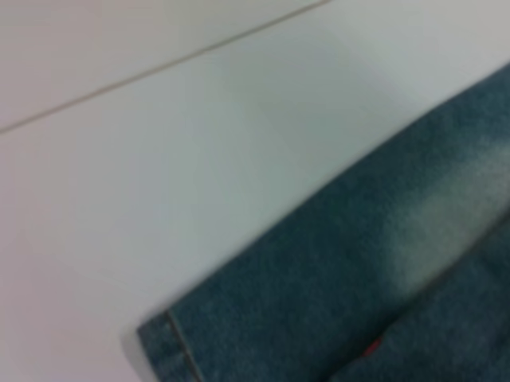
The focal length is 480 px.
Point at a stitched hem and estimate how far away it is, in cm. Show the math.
Position in the image: (162, 340)
Edges: (149, 362), (185, 346)
Apparent span = √((185 - 149)² + (362 - 346)²) = 39 px
Actual span ≈ 1.7 cm
Distance from the camera = focal length · actual span / apparent span = 480 · 1.7 / 39 = 20.9 cm
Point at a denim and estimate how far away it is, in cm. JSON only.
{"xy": [292, 310], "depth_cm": 23.6}
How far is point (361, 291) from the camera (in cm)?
24.4
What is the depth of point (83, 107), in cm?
29.0
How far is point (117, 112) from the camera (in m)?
0.289
